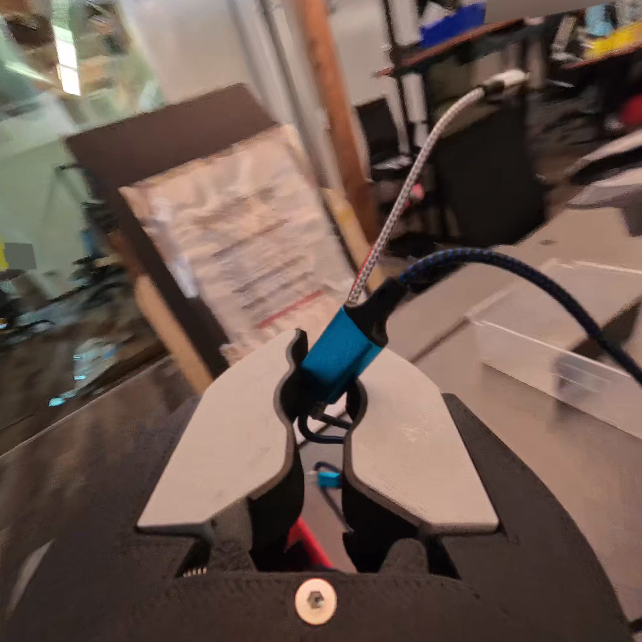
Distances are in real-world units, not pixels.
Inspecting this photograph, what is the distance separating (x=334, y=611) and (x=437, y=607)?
15mm

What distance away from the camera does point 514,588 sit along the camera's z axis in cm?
5.0

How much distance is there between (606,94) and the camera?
134.33 inches

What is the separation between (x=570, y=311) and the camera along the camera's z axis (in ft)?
0.45

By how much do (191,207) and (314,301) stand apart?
0.691 feet

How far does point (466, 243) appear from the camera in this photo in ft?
3.55

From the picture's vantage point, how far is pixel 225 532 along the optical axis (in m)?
0.06

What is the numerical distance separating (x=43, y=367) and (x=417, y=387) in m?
4.61

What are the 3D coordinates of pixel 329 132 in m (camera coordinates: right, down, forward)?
(0.070, -1.495, 3.046)

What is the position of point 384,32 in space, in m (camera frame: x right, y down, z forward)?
(0.842, -3.739, 5.071)

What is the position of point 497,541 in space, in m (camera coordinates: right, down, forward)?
(0.031, 0.039, 0.056)

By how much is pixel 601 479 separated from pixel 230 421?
0.48 metres

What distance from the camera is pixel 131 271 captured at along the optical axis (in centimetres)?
254.2

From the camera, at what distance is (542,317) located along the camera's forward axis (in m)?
0.64

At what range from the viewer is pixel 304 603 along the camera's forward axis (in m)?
0.05

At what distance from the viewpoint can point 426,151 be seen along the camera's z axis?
137mm
